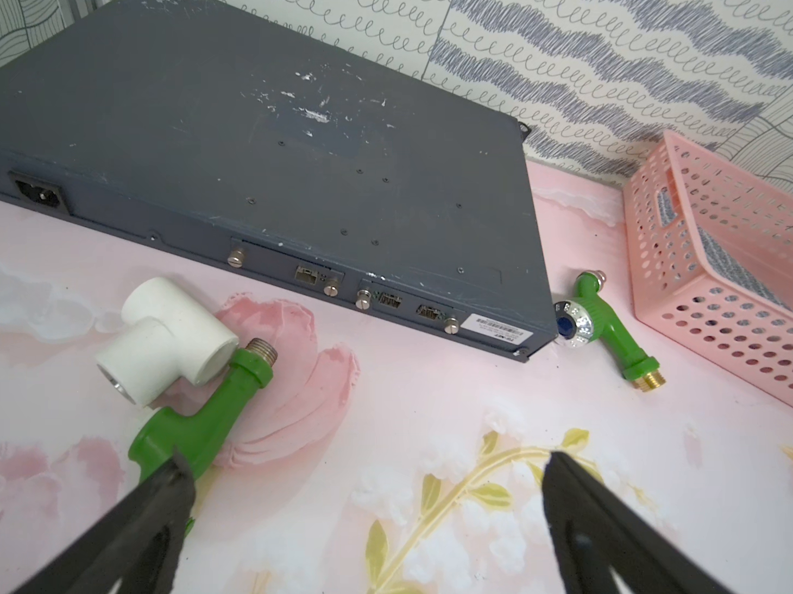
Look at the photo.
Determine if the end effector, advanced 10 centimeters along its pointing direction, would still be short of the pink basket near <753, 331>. yes
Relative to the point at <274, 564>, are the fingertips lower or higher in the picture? higher
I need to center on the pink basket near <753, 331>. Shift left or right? right
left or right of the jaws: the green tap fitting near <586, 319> right
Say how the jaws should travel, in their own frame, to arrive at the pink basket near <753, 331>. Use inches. right 13.4 / down 4.1 / forward 8.0
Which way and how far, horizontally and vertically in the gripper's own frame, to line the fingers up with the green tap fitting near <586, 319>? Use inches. right 7.0 / down 3.2
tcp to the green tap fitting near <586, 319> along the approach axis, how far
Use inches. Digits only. 7.3
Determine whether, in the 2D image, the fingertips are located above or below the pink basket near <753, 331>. below
